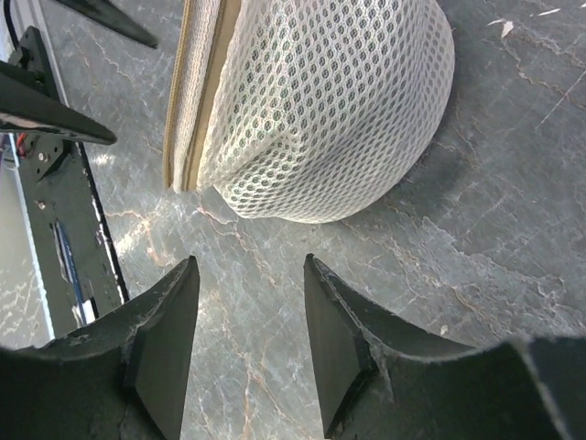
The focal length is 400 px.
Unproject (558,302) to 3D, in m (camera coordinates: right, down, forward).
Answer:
(0.122, 0.038, 0.193)

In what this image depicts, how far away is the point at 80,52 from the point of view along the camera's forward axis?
414 millimetres

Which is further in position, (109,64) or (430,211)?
(109,64)

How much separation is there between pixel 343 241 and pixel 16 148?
44.0 cm

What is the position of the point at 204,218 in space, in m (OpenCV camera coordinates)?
(-0.069, -0.001, 0.304)

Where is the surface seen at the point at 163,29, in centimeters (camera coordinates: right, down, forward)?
(-11.7, -17.1, 34.6)

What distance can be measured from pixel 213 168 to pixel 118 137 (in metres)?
0.254

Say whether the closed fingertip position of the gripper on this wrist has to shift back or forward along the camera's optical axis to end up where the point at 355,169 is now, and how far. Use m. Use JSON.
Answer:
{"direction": "forward", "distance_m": 0.037}

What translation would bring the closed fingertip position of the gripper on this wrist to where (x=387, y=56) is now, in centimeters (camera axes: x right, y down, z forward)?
(5.1, -7.9, 0.4)

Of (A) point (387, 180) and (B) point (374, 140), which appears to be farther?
(A) point (387, 180)

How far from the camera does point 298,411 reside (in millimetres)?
251

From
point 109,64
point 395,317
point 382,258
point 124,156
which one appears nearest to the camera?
point 395,317

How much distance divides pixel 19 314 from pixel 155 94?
0.305 m

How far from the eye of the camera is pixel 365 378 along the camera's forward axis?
0.065m

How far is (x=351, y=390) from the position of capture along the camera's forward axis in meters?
0.075

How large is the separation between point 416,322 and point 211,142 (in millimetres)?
149

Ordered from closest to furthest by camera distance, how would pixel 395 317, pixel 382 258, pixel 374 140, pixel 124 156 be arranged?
1. pixel 395 317
2. pixel 374 140
3. pixel 382 258
4. pixel 124 156

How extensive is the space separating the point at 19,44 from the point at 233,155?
49.3 cm

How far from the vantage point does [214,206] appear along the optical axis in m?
0.299

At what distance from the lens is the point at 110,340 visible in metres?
0.070

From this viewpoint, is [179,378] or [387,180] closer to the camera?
[179,378]

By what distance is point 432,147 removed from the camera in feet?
0.742

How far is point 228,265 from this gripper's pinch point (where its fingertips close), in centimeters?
14.5

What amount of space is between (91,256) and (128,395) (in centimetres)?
35.6

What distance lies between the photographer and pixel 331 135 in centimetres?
15.6

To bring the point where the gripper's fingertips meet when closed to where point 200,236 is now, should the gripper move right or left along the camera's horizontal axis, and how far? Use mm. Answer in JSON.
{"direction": "left", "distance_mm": 57}

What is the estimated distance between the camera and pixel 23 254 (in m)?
0.434
